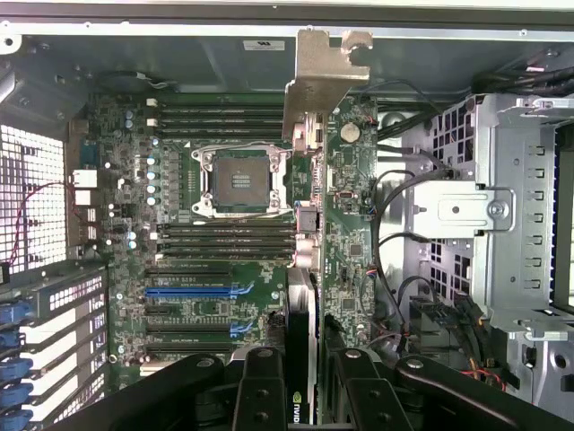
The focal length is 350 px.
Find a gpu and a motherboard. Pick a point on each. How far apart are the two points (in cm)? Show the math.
Gpu: at (300, 346), depth ~ 12.9 cm
Motherboard: at (224, 180), depth ~ 36.9 cm
Difference across the image ~ 11.1 cm
Depth difference = 36.9 - 12.9 = 24.0 cm
Total distance = sqrt(difference across the image**2 + depth difference**2) = sqrt(11.1**2 + 24.0**2) = 26.4 cm
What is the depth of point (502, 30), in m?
0.225
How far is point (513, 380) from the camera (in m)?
0.281
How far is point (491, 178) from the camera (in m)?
0.295
